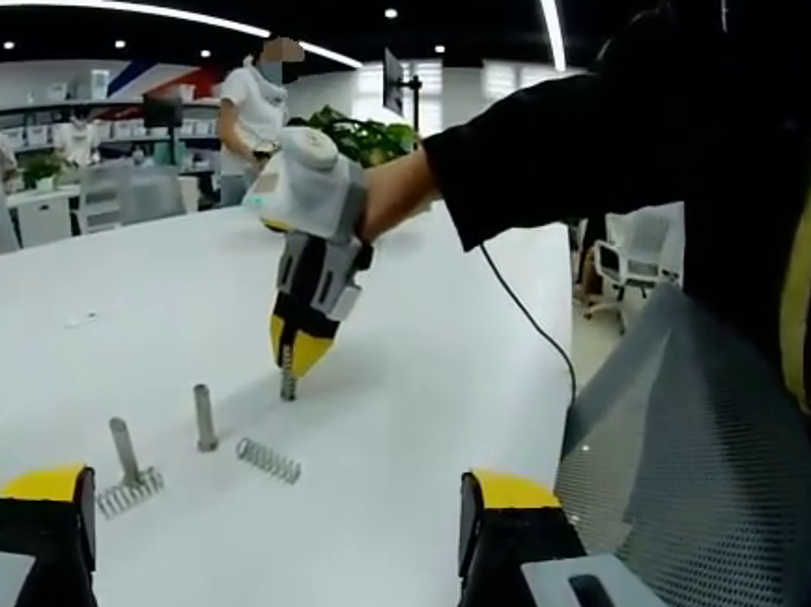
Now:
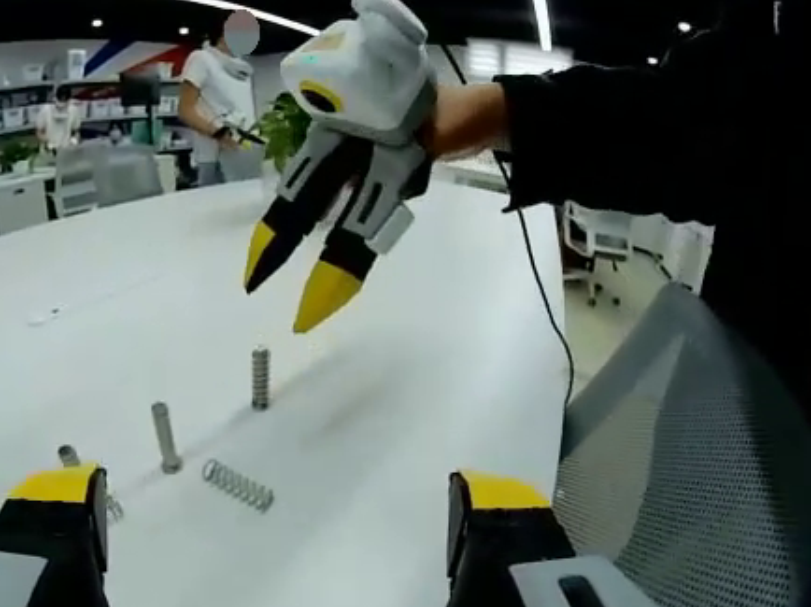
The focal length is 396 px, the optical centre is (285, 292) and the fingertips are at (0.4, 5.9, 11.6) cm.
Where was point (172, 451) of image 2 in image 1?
[210, 430]
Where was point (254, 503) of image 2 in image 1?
[284, 477]
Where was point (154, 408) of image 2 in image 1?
[195, 389]
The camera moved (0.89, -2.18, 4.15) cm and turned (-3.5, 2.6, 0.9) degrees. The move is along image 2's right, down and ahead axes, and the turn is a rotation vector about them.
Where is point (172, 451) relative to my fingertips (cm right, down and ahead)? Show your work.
Same point in image 1: (210, 430)
Lens distortion: too large to triangulate
Estimated depth ≈ 25.5 cm
Right of the camera ≈ -7.9 cm
Down from the camera ≈ 11.2 cm
From the fingertips = (right, down, depth) - fingertips = (-7.9, 11.2, 25.5) - (0.4, 5.9, 11.6) = (-8.3, 5.3, 13.9) cm
Between the fingers? no
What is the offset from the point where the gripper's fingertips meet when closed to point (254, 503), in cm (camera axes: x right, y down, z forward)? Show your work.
Same point in image 1: (284, 477)
Lens distortion: too large to triangulate
Estimated depth ≈ 23.8 cm
Right of the camera ≈ -2.0 cm
Down from the camera ≈ 14.2 cm
From the fingertips = (right, down, depth) - fingertips = (-2.0, 14.2, 23.8) - (0.4, 5.9, 11.6) = (-2.4, 8.3, 12.2) cm
Between the fingers? no
